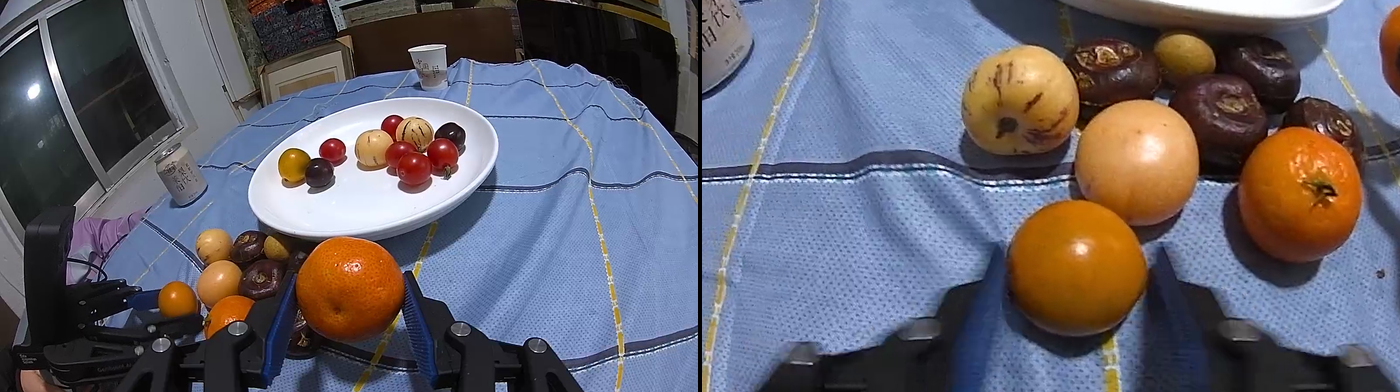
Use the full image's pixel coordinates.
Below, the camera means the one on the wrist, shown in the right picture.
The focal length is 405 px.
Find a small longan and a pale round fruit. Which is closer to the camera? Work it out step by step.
Small longan: pixel (1185, 57), depth ~ 16.2 cm
Pale round fruit: pixel (1137, 162), depth ~ 12.3 cm
Depths: 12.3 < 16.2
Closer to the camera: pale round fruit
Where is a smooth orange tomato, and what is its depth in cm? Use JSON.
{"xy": [1076, 267], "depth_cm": 9.4}
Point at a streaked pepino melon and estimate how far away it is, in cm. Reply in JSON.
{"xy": [1019, 100], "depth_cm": 12.7}
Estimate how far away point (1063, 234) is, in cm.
9.8
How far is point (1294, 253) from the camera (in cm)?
11.4
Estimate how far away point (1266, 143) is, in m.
0.12
